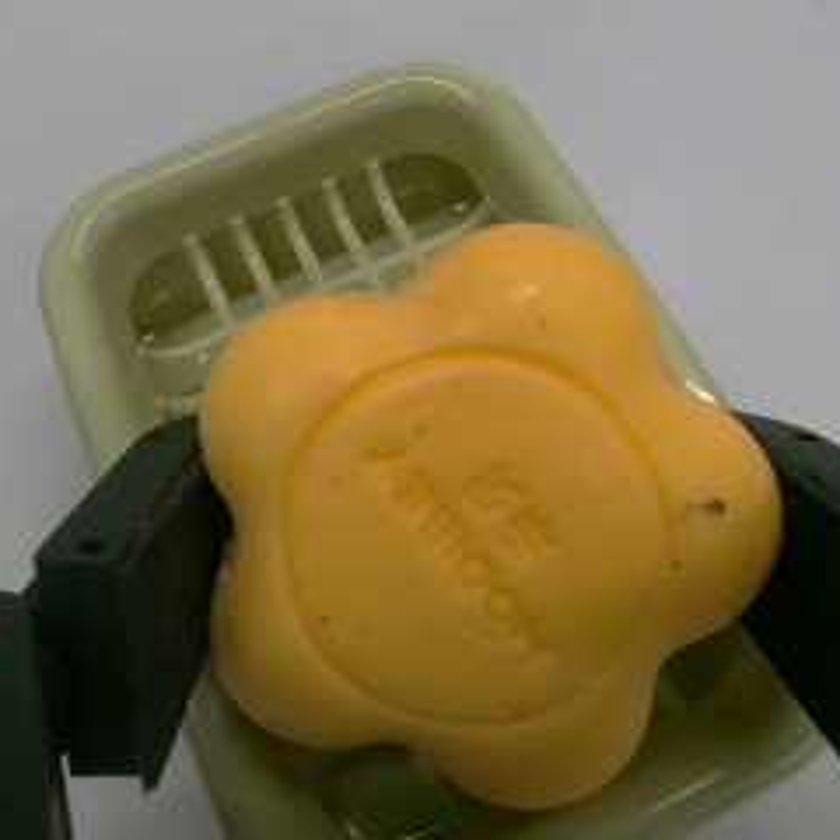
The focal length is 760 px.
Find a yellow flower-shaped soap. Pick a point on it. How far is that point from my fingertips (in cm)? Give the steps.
Where the fingertips would meet: at (457, 470), depth ≈ 11.4 cm
Yellow flower-shaped soap: at (502, 502), depth ≈ 6.9 cm
Ahead = object depth - fingertip depth = 6.9 - 11.4 = -4.5 cm
Right of the fingertips ≈ 0.0 cm
Down from the fingertips ≈ 0.0 cm
Distance = √(ahead² + right² + down²) = √((-4.5)² + 0.0² + 0.0²) = 4.5 cm
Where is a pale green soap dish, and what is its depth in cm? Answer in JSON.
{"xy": [313, 201], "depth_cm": 13.7}
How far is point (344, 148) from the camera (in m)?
0.133
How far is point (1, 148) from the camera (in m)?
0.168
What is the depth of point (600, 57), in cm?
17.0
